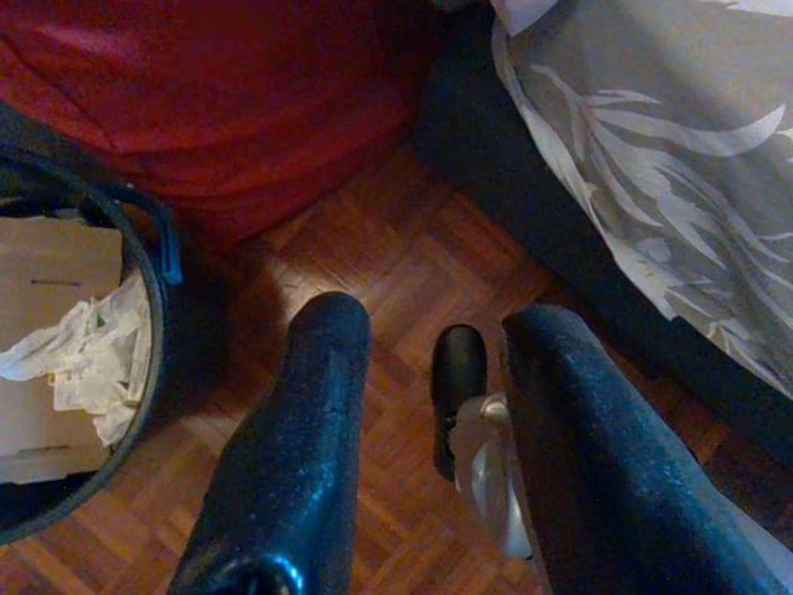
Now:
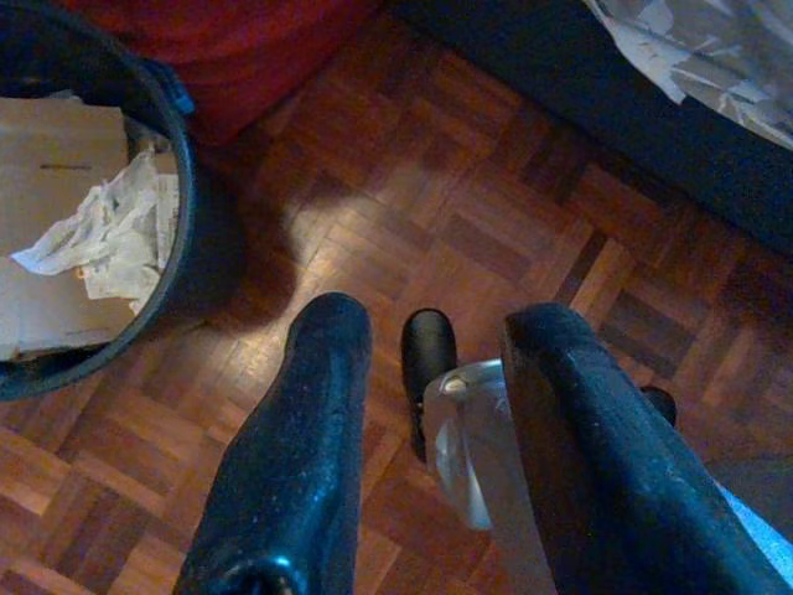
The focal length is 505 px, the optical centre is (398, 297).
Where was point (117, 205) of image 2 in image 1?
[101, 323]
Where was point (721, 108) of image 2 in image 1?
[710, 334]
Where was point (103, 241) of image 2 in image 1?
[81, 352]
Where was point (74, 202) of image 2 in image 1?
[58, 314]
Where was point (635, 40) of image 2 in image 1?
[632, 257]
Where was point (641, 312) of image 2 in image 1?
hidden
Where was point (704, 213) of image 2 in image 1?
[690, 390]
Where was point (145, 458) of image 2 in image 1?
[89, 554]
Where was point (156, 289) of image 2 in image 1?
[111, 460]
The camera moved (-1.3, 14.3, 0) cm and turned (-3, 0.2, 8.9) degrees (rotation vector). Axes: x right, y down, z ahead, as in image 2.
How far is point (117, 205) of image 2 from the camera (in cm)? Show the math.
Match in image 1: (101, 323)
Lens distortion: small
With the camera's turn undone = (101, 323) rotated by (3, -0.2, -8.9) degrees = (105, 342)
Parallax in y = 342 - 205 = 137 px
Pixels from centre = 342 - 297 = 45 px
Depth = (focal length · move down - pixels from centre · move ahead) / parallax = (505 · 14.3 - 45 · 0) / 137 = (7221.5 - 0) / 137 = 7221.5 / 137 = 52.7 cm
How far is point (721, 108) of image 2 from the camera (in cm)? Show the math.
Match in image 1: (710, 334)
Lens distortion: small
With the camera's turn undone = (710, 334) rotated by (3, -0.2, -8.9) degrees = (708, 259)
Parallax in y = 259 - 108 = 151 px
Pixels from centre = 259 - 297 = -38 px
Depth = (focal length · move down - pixels from centre · move ahead) / parallax = (505 · 14.3 - (-38) · 0) / 151 = (7221.5 - 0) / 151 = 7221.5 / 151 = 47.8 cm
